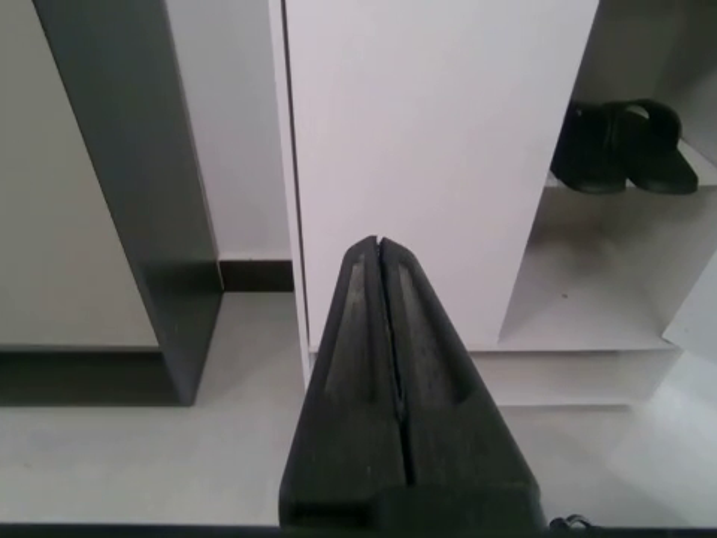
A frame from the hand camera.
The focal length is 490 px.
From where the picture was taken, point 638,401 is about 22.2 in away.
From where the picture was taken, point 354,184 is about 15.4 in away.
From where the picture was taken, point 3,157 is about 14.3 in away.
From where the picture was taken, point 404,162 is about 15.0 in away.
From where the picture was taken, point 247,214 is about 25.7 in away.
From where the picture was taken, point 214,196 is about 24.9 in away.
